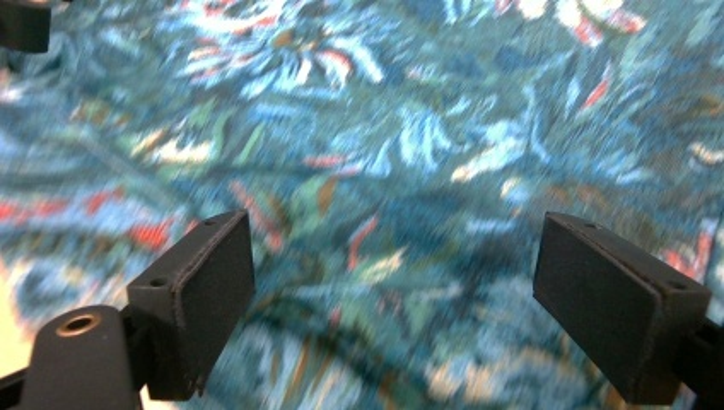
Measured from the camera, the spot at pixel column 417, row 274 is 0.107 m away.
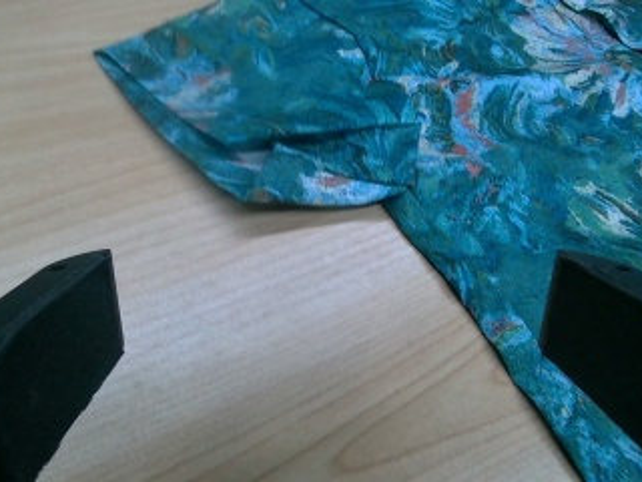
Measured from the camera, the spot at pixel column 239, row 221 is 0.164 m away.
